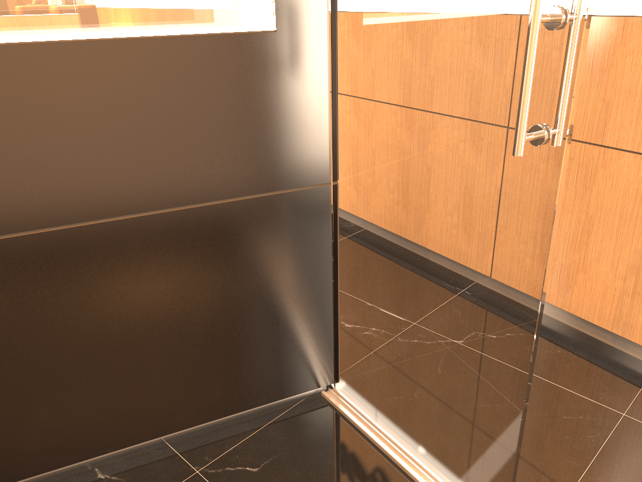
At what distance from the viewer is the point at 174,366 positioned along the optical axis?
1.99 metres

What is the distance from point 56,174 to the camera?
159 cm

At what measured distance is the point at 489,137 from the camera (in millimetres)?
1359

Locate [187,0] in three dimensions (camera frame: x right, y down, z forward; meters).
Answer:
(-0.38, -0.68, 1.58)

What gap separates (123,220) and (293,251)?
0.60m

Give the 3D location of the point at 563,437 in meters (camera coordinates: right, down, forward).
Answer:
(0.92, 0.74, 2.11)

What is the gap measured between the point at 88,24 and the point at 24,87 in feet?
0.79

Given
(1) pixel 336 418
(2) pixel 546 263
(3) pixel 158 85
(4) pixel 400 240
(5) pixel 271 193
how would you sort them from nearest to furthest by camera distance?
(2) pixel 546 263 → (3) pixel 158 85 → (4) pixel 400 240 → (5) pixel 271 193 → (1) pixel 336 418

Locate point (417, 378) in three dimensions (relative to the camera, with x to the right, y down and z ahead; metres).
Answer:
(0.32, 0.45, 1.84)

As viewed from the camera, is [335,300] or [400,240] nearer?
[400,240]

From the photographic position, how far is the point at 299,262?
6.71 ft

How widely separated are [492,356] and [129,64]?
4.27 feet

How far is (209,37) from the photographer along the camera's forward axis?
1634 millimetres

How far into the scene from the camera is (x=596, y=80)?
2.33 meters

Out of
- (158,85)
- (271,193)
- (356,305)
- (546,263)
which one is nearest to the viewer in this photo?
(546,263)

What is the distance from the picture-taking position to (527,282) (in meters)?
1.37

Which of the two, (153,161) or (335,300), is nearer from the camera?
(153,161)

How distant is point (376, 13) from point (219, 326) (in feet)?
3.83

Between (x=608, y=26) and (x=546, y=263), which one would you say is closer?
(x=546, y=263)

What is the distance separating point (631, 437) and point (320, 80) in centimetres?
174

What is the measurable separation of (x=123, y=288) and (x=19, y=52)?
0.75 metres

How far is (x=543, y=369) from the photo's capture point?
2.48 metres

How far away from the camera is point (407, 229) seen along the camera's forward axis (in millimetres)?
1694
